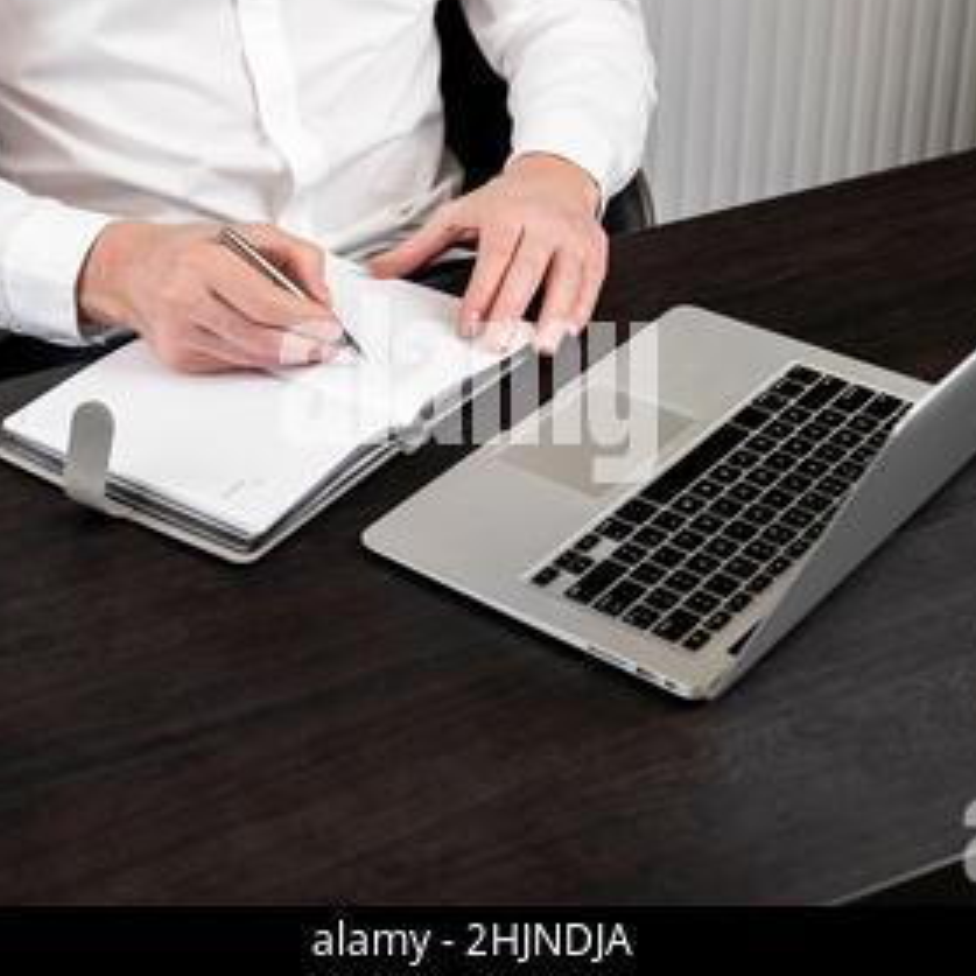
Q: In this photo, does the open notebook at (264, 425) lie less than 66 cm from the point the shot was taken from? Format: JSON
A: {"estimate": false}
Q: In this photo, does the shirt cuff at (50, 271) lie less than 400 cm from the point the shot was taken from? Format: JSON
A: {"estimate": true}
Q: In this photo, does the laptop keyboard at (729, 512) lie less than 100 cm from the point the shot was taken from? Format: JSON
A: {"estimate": false}
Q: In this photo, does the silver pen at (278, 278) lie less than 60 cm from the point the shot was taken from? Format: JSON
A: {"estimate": false}
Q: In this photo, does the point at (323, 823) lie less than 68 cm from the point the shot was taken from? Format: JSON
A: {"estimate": false}
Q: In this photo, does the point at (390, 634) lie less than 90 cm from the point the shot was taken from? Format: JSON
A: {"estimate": false}
